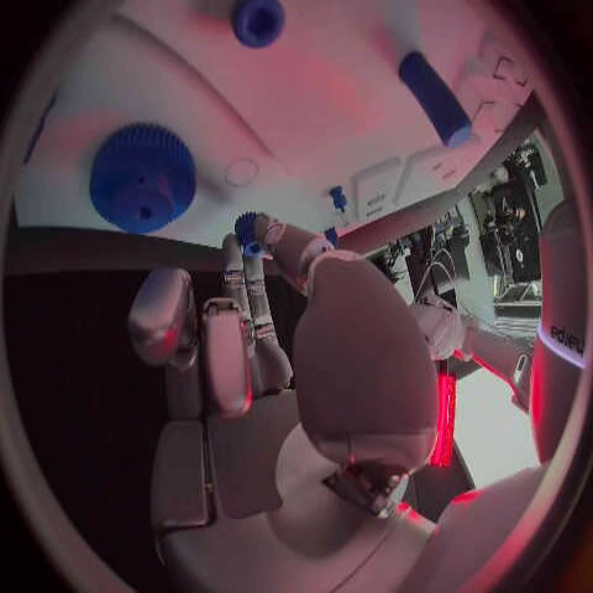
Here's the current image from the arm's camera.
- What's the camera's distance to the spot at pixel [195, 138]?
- I'd say 62 millimetres.
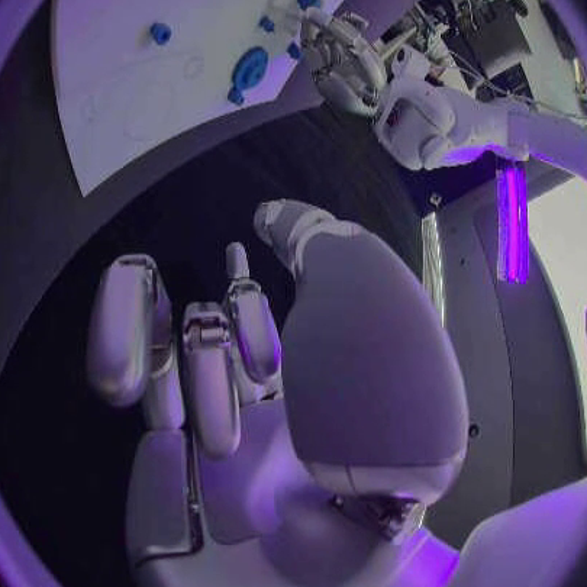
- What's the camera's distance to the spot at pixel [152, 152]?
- I'd say 203 millimetres.
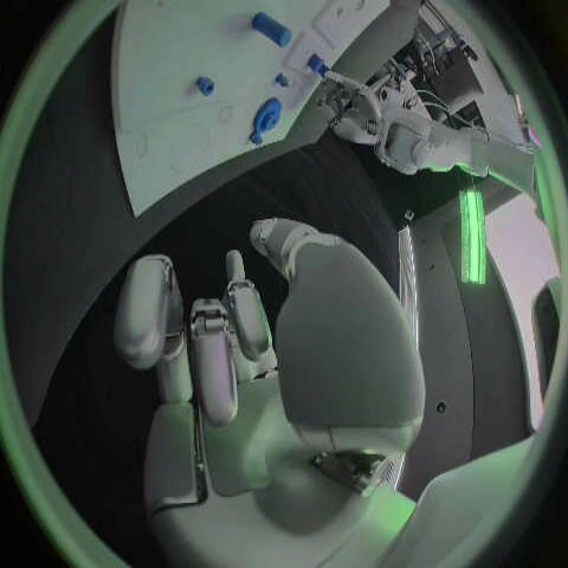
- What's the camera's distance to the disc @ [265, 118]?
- I'd say 219 millimetres.
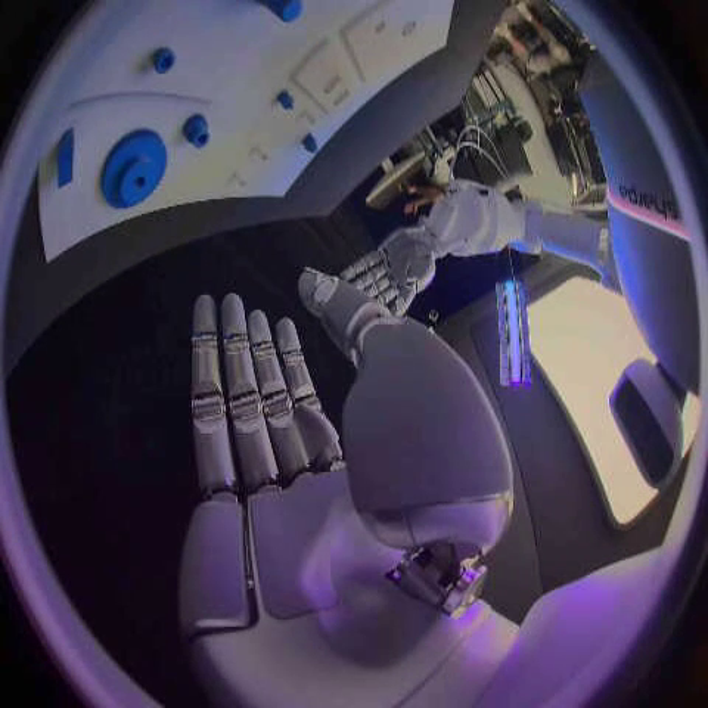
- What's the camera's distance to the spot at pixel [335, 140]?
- I'd say 274 millimetres.
